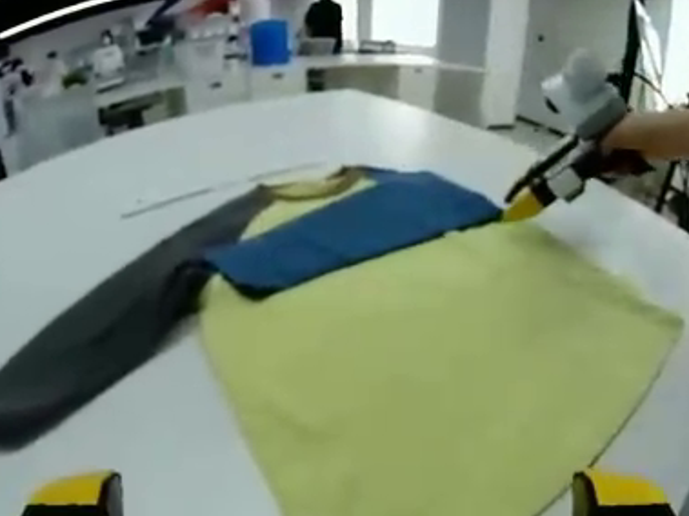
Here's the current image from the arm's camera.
**Question:** What is the depth value of point (60,455) (m)?
**Answer:** 0.165 m.

**Question:** Depth comparison between point (209,66) and point (497,228): which is farther?
**Answer:** Point (209,66).

**Question:** Is point (515,48) nearer to the camera than point (142,144), or the other way round?
**Answer:** Point (142,144).

**Question:** Tell me the distance between the camera and point (340,213). (Unit: m)
**Answer:** 0.399 m.

**Question:** If I'm looking through this camera, how far away is point (99,491) (m)?
**Answer:** 0.074 m.

